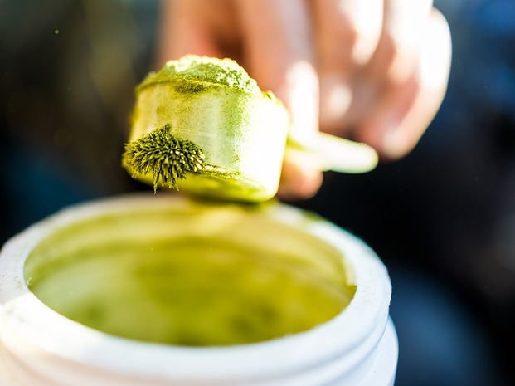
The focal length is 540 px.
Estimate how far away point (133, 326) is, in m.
0.188
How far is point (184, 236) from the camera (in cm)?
18.5
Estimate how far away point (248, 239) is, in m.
0.181
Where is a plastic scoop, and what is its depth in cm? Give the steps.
Pixel: (222, 133)
Edge pixels: (133, 115), (374, 165)
Apparent size = √((374 − 133)² + (165 − 115)²) = 246 px
Actual size ≈ 5.8 cm
Distance from the camera = focal length × actual size ÷ apparent size = 540 × 5.8 ÷ 246 = 12.7 cm
